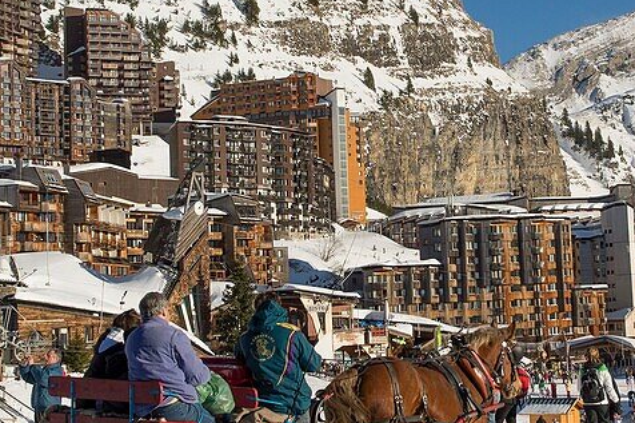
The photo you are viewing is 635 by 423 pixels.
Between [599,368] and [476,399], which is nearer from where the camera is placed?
[476,399]

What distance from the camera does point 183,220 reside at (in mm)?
74369

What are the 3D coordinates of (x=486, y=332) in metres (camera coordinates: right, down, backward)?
(1.67, 1.20, -12.89)

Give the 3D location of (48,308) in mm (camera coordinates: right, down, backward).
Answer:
(-11382, 4104, -55603)

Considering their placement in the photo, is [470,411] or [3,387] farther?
[3,387]

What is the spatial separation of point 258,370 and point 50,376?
2107 mm

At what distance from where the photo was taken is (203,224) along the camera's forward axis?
76.4 meters

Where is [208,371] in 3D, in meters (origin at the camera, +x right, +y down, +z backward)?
(-0.77, 1.13, -9.31)

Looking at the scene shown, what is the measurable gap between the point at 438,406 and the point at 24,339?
4352 cm

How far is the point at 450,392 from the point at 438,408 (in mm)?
306

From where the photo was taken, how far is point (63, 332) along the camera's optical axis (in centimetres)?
5568

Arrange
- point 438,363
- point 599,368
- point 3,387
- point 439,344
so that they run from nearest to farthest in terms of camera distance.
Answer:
point 438,363 < point 439,344 < point 599,368 < point 3,387

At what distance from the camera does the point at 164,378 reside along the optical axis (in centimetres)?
888

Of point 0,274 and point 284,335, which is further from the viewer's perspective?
point 0,274

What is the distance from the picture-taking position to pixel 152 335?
29.3 ft

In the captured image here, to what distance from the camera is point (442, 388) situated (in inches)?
453

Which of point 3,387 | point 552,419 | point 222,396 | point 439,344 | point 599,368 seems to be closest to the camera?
point 222,396

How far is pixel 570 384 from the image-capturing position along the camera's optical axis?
2308 inches

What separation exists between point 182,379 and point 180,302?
5190 cm

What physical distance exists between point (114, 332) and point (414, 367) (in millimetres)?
2614

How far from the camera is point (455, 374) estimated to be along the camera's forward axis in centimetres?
1184

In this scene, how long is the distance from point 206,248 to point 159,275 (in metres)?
10.8

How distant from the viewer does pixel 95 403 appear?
31.5 ft
